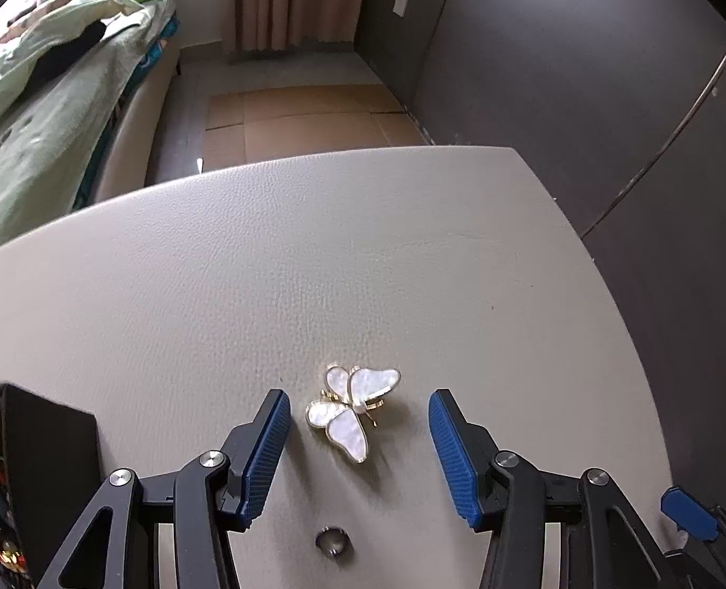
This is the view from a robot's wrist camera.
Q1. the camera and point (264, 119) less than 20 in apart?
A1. no

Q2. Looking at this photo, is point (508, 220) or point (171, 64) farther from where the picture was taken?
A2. point (171, 64)

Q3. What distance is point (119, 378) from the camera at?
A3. ~4.4 in

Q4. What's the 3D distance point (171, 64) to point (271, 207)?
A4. ~47.4 in

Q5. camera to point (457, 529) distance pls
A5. ~4.1 in

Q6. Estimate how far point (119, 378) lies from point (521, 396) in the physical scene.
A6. ~7.3 in

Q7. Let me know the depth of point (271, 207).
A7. ~6.5 in

